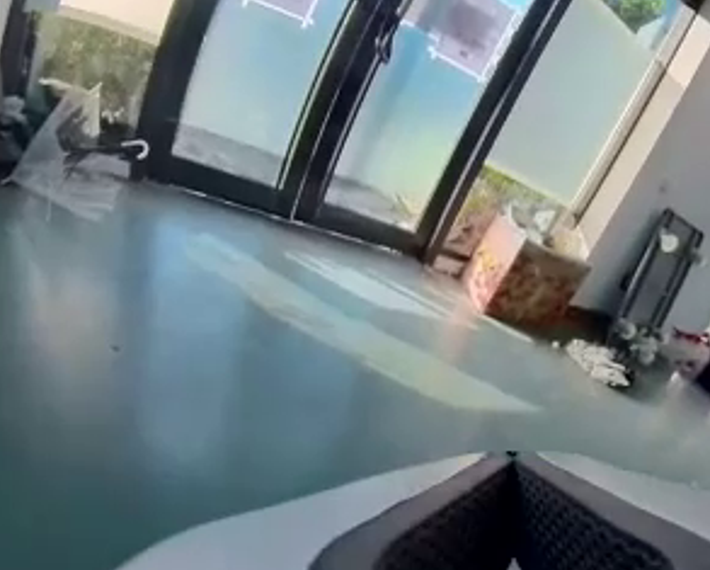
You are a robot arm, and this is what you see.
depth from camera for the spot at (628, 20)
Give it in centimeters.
150.8

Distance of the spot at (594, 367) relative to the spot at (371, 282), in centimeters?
132.9

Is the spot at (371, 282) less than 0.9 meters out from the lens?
No.

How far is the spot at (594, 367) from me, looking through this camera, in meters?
1.717

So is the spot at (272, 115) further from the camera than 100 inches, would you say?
No.

